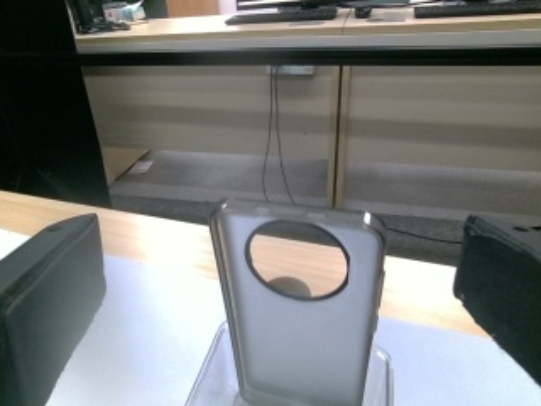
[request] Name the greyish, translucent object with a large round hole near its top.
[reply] A phone case
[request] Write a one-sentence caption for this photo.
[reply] A translucent phone case stands upright on a table between two dark gripper jaws, with an office desk behind it.
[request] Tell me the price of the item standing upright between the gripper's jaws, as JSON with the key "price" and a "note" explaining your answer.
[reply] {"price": null, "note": "The photo doesn't show a price, so I can't tell what it cost."}
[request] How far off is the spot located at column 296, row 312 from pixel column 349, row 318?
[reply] 27 mm
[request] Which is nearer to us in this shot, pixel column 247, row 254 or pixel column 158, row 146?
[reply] Pixel column 247, row 254
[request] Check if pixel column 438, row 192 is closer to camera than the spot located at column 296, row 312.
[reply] Nope
